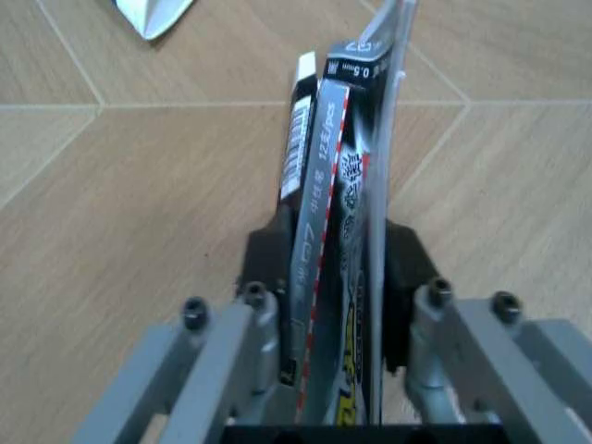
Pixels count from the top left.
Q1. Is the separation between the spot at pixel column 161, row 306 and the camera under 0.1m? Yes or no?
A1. No

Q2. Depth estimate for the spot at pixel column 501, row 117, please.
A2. 0.168m

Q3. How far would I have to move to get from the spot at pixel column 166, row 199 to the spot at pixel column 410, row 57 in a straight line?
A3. 0.159m

